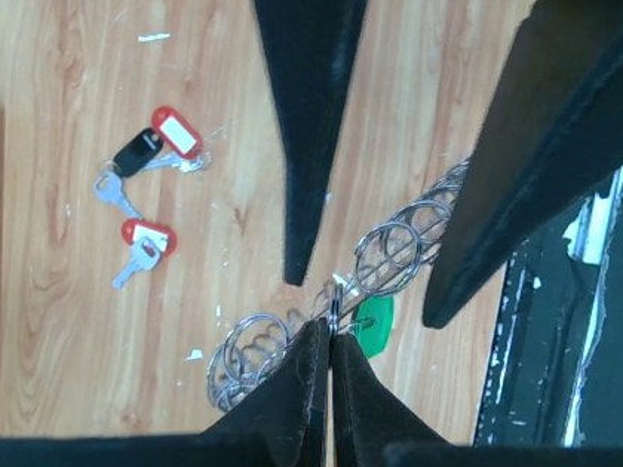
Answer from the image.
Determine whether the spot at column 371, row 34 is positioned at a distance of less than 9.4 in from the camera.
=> no
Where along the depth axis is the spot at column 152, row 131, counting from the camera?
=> approx. 18.3 in
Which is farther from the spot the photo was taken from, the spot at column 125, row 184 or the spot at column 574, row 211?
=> the spot at column 125, row 184
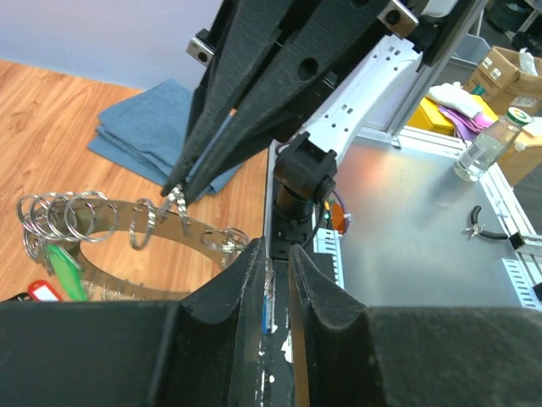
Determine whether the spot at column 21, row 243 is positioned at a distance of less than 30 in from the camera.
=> yes
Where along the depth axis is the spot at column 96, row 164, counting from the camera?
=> approx. 21.1 in
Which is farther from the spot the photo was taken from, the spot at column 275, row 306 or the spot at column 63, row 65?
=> the spot at column 63, row 65
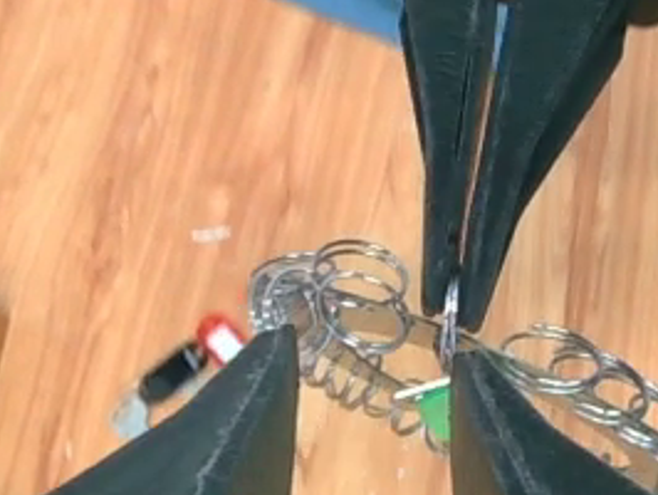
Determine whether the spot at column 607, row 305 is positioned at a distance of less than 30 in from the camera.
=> yes
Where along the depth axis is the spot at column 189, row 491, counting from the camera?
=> approx. 3.4 in
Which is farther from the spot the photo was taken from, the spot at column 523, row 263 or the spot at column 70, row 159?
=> the spot at column 70, row 159
